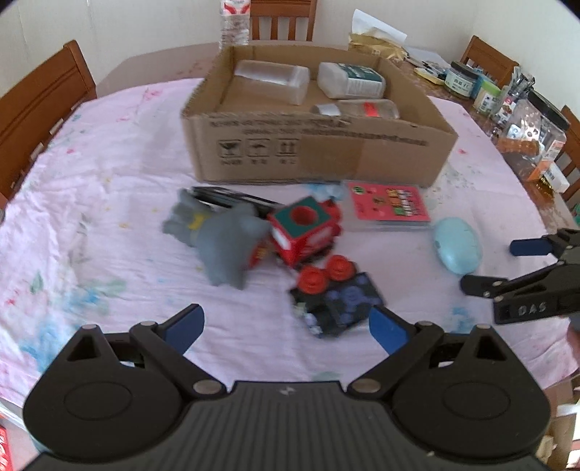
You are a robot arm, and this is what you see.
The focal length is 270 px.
the spot at (381, 216) z distance from camera	22.8 centimeters
straight-line distance the spot at (242, 23) to the spot at (417, 360)	58.7 centimeters
depth at the spot at (491, 233)	24.0 centimeters
the spot at (381, 216) / the spot at (65, 207) distance	32.6 centimeters
farther of the spot at (65, 207) and the spot at (407, 80)	the spot at (407, 80)
the spot at (330, 79) camera range	31.7 centimeters
the spot at (491, 233) ↔ the spot at (407, 80) distance	21.8 centimeters
the spot at (417, 360) z-depth	6.8 centimeters
